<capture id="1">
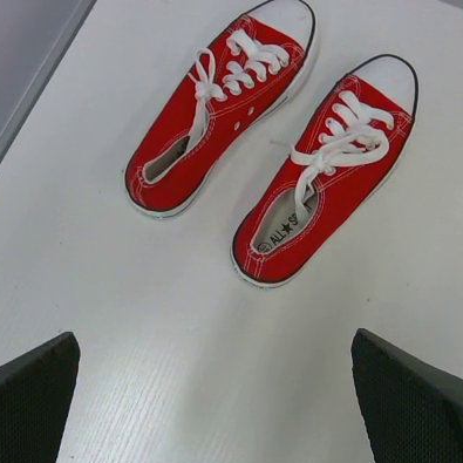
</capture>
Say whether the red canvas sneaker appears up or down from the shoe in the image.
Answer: Up
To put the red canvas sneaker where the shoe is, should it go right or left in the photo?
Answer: Right
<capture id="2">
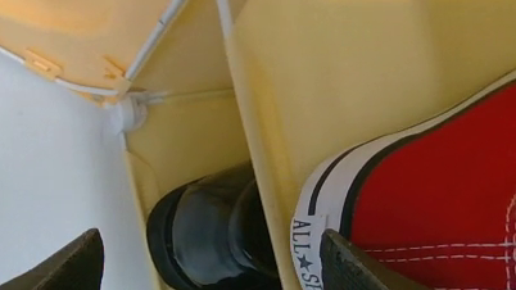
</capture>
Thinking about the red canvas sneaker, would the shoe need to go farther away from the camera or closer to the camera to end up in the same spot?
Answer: Closer
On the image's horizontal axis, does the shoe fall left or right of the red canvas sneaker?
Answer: Left
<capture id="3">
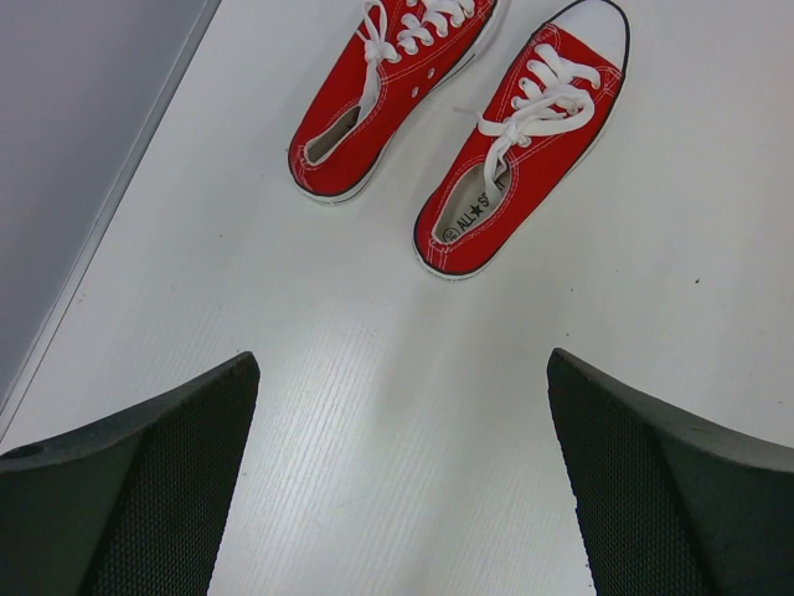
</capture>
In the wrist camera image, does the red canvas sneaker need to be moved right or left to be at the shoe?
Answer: Left
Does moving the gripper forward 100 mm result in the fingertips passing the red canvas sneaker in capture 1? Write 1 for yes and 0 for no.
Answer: 0
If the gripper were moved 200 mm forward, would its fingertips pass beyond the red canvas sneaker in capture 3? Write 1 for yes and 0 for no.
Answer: 0
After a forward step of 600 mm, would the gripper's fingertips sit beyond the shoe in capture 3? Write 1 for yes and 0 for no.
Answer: 1
